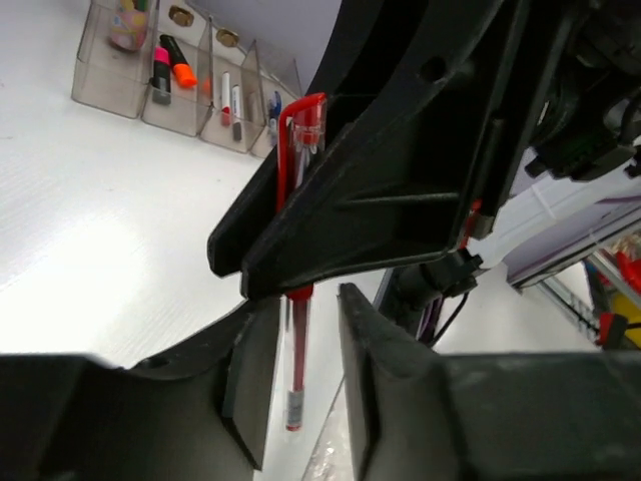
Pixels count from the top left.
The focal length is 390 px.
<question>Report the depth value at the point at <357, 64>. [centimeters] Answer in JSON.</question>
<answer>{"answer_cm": 12.3}</answer>
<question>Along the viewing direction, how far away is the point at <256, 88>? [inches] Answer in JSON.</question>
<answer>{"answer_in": 26.0}</answer>
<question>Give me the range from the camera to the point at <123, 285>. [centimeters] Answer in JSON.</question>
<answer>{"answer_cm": 38.9}</answer>
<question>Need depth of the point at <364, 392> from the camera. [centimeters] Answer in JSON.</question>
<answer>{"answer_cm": 6.9}</answer>
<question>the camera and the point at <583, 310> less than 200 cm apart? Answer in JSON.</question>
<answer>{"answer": true}</answer>
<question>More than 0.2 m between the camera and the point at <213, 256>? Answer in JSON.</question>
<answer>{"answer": false}</answer>
